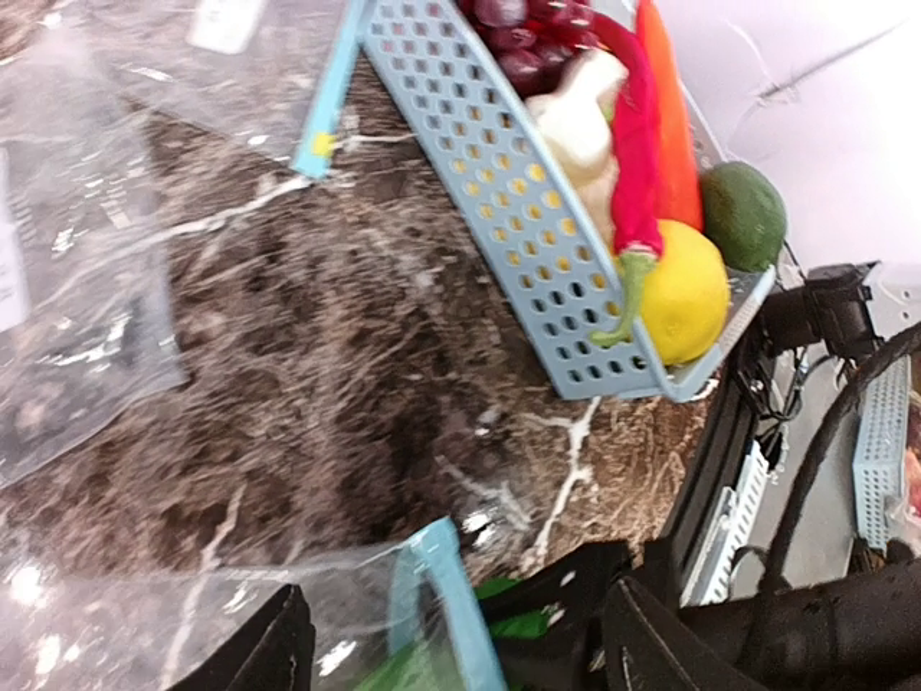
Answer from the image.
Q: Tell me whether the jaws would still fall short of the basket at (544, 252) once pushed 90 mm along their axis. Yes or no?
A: yes
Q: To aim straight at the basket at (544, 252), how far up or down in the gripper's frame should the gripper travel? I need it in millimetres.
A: up 32
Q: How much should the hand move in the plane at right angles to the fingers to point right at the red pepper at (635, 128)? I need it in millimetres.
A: right 92; up 98
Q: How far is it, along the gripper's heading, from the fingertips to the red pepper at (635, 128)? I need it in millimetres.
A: 188
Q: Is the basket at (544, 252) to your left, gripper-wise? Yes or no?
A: no
